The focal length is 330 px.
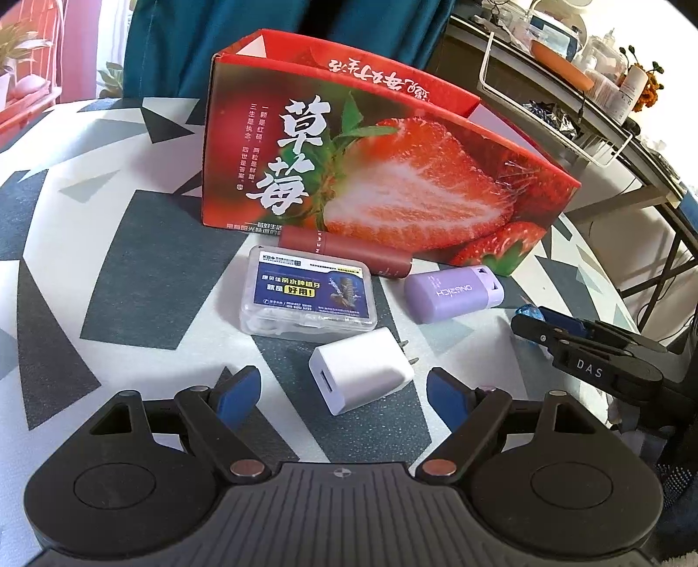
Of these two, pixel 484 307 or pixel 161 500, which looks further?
pixel 484 307

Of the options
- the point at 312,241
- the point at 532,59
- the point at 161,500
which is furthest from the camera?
the point at 532,59

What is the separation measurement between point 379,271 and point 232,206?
11.9cm

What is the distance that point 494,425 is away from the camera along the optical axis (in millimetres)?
74

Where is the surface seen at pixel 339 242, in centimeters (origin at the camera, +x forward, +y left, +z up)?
(22.9, 0.3, 3.7)

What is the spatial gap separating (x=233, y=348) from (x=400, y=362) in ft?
0.312

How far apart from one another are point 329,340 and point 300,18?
441mm

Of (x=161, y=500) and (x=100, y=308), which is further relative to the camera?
(x=100, y=308)

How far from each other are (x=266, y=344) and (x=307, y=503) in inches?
5.55

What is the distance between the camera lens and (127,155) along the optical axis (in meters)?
0.260

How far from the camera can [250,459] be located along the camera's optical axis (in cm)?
6.3

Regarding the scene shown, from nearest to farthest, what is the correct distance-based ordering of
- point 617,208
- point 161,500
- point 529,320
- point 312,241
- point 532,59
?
point 161,500, point 312,241, point 529,320, point 532,59, point 617,208

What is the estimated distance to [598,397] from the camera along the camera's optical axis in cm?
24.7

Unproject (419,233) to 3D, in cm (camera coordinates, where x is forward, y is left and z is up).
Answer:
(25.6, -6.1, 5.0)

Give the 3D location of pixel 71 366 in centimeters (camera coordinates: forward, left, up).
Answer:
(13.2, 15.2, -4.0)

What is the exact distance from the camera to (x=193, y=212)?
0.773 ft

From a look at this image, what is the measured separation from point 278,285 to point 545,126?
23.81 inches

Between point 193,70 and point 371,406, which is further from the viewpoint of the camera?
point 193,70

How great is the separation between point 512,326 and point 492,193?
0.381 ft

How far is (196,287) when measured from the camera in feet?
0.637

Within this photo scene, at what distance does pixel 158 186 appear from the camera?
24.3 centimetres

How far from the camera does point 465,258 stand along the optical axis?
28.6 centimetres

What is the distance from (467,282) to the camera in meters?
0.247
